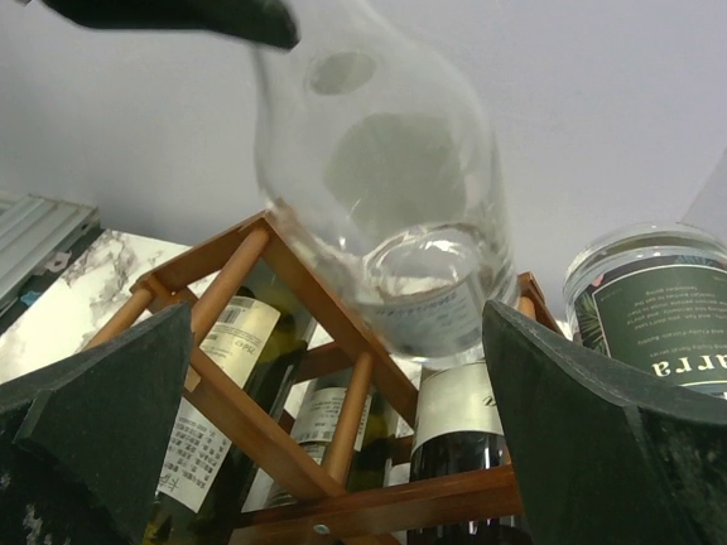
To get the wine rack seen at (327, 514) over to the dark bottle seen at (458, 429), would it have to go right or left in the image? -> right
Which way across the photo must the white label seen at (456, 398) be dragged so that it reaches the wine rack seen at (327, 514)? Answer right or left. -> left
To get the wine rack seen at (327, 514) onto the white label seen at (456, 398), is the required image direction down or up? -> up
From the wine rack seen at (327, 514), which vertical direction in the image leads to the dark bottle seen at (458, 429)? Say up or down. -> up
